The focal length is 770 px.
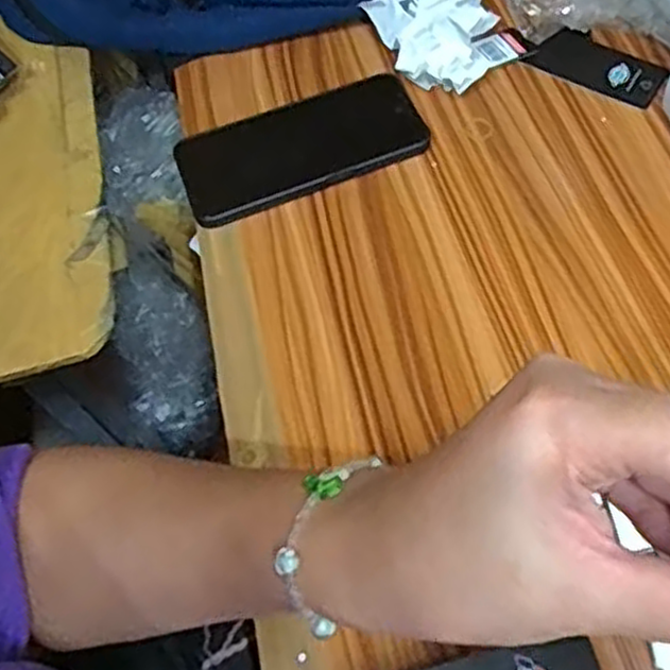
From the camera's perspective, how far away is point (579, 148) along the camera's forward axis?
519 mm

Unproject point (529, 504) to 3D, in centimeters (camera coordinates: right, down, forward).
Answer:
(4.8, 4.0, 19.4)

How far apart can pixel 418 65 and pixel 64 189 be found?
0.26 metres

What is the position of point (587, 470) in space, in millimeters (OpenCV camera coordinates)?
(59, 31, 185)

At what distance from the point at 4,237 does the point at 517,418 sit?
0.44 meters

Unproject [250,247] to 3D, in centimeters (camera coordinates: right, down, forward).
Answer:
(-5.5, -5.9, 51.0)

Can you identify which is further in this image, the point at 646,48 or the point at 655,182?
the point at 646,48

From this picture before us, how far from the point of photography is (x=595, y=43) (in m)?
0.56

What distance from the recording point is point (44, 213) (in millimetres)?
529

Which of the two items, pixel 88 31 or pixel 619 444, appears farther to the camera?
pixel 88 31

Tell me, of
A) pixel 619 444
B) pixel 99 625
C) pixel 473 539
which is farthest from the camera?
pixel 99 625

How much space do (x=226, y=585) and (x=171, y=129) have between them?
14.76 inches

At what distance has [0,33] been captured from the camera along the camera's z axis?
0.63m

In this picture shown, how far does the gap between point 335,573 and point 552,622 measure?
6.4 cm

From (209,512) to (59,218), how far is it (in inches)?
12.40

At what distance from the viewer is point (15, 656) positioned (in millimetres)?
322

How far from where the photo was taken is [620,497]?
0.23 meters

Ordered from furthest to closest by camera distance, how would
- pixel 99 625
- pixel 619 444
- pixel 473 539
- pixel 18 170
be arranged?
pixel 18 170 > pixel 99 625 > pixel 473 539 > pixel 619 444

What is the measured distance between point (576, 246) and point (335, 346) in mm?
166

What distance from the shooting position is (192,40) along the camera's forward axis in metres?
0.59

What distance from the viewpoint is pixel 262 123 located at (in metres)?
0.55

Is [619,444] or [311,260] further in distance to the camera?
[311,260]

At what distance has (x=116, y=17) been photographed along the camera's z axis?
0.59 metres
